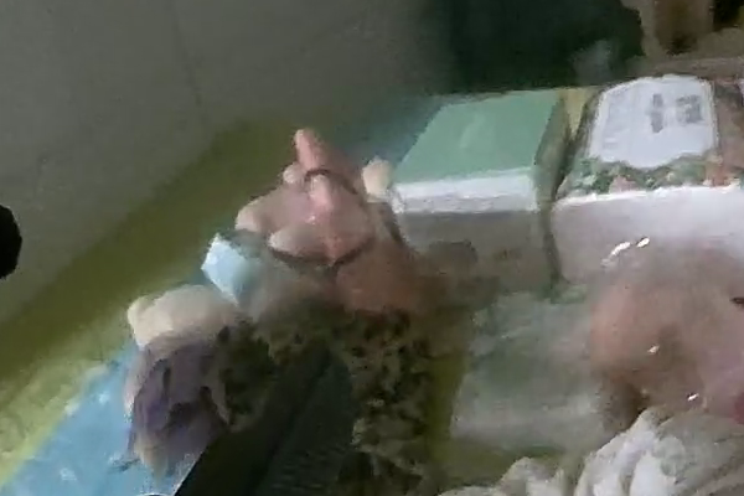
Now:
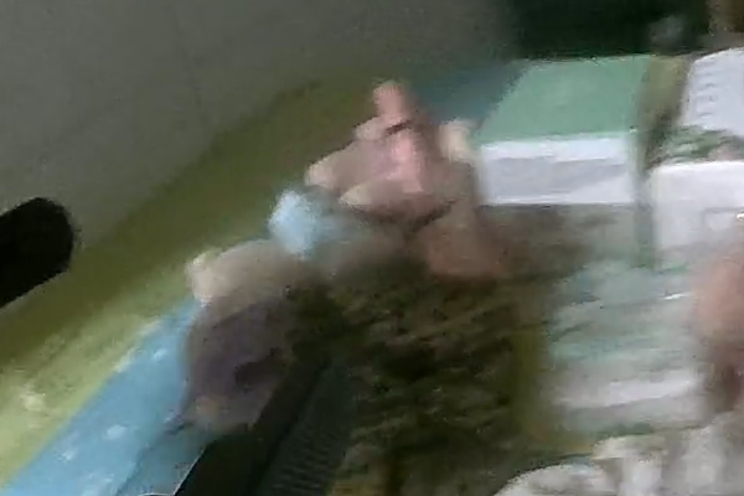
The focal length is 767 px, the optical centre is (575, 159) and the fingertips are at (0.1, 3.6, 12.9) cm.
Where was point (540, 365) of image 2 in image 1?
[455, 393]
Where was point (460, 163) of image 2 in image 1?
[377, 203]
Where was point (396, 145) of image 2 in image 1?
[314, 189]
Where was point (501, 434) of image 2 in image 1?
[415, 461]
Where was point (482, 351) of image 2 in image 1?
[401, 383]
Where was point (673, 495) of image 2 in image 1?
out of view
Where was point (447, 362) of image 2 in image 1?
[367, 395]
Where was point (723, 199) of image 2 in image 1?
[623, 228]
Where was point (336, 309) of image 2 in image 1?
[262, 349]
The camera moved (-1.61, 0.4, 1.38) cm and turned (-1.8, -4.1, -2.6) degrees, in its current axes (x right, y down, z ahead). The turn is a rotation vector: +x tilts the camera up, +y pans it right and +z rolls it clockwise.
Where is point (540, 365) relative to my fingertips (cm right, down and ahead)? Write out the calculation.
Same point in image 1: (455, 393)
Lens distortion: too large to triangulate
Depth by eye ≈ 26.5 cm
Right of the camera ≈ -1.2 cm
Down from the camera ≈ 7.3 cm
Offset = (right, down, depth) - fingertips = (-1.2, 7.3, 26.5) - (0.1, 3.6, 12.9) = (-1.3, 3.7, 13.6) cm
Between the fingers? no
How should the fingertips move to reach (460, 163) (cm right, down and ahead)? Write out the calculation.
Same point in image 1: (377, 203)
Lens distortion: too large to triangulate
Depth by eye ≈ 32.3 cm
Right of the camera = (x - centre x) * depth / focal length = (460 - 575) * 32.3 / 767 = -4.8 cm
Down from the camera = (y - centre y) * depth / focal length = (163 - 159) * 32.3 / 767 = 0.2 cm
Offset = (right, down, depth) - fingertips = (-4.8, 0.2, 32.3) - (0.1, 3.6, 12.9) = (-4.9, -3.4, 19.4) cm
Between the fingers? no
